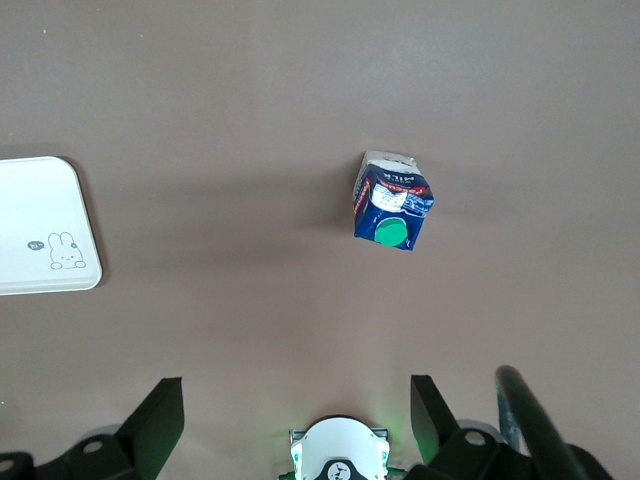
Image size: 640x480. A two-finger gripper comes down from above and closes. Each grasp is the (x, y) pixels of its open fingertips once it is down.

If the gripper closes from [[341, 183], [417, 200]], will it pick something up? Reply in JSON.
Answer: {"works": false, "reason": "finger_hits_object"}

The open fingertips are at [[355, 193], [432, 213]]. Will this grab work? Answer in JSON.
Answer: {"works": true}

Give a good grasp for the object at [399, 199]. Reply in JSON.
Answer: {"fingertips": [[355, 196], [430, 216]]}

